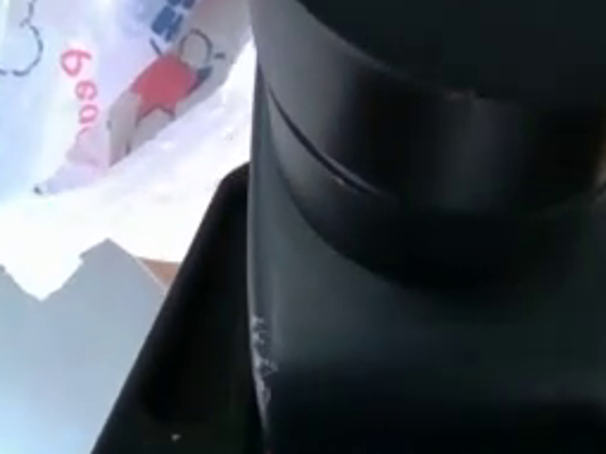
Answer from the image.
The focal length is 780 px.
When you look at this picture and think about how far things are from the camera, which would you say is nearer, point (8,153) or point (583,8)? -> Point (583,8)
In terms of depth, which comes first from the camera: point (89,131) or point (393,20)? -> Point (393,20)
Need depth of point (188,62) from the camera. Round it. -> 44 cm
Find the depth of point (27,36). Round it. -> 40 cm
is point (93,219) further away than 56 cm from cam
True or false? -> False
